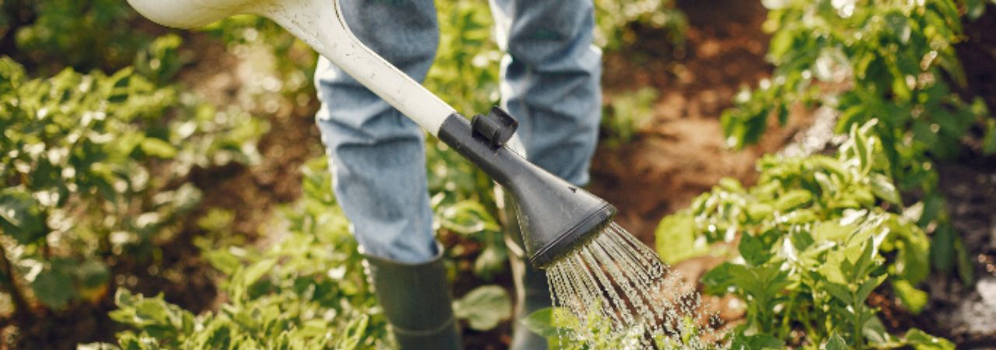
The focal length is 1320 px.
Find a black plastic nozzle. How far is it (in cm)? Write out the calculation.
Position in the image: (531, 193)
Edges: (447, 117), (585, 239)
Size in the image = √((585 - 447)² + (239 - 117)²) = 184 px
Physical size ≈ 17.0 cm
Depth = focal length · physical size / size in the image = 1320 · 17.0 / 184 = 122.0 cm
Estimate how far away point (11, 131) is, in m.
1.565
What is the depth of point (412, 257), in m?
1.401
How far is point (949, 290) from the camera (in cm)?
153.9
